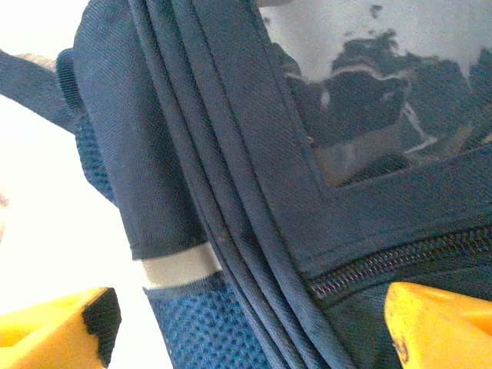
Does a leftward nudge carry the bag at (327, 157) away from the centre or toward the centre of the image?

Toward the centre.

With the camera turning leftward, would whatever is at the centre of the current view leave the shot earlier or later than the zip at (473, 241)?

Later.

